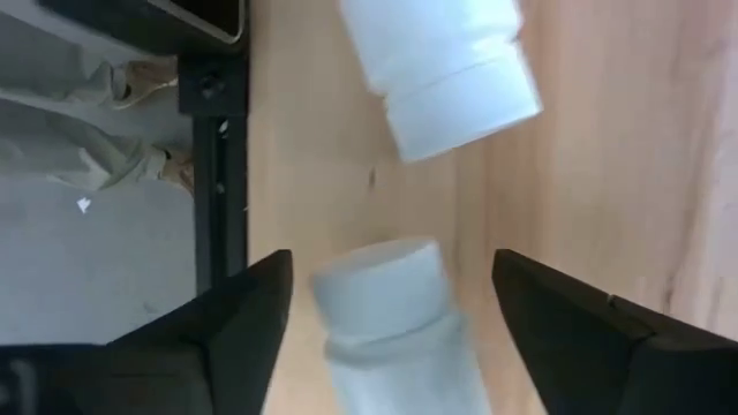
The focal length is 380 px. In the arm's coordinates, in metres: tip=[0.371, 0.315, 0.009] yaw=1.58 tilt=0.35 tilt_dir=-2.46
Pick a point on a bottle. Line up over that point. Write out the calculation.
Bottle: at (400, 356)
Spot straight below the gripper: (403, 269)
Error right in the picture ≈ 0.000 m
Error up in the picture ≈ -0.024 m
Picture right, in the arm's axes = (cos(yaw), sin(yaw)) = (cos(1.58), sin(1.58)) = (-0.009, 1.000)
Picture up, in the arm's axes = (-sin(yaw), cos(yaw)) = (-1.000, -0.009)
Move = error right · picture right + error up · picture up = 0.000 · (-0.009, 1.000) + (-0.024) · (-1.000, -0.009) = (0.024, 0.000) m
Goal = tip + move = (0.371, 0.315) + (0.024, 0.000) = (0.395, 0.315) m
Distance to move = √(0.024² + 0.000²) = 0.024 m
Already lined up (within 0.02 m)? 0.024 ≥ 0.02, so no
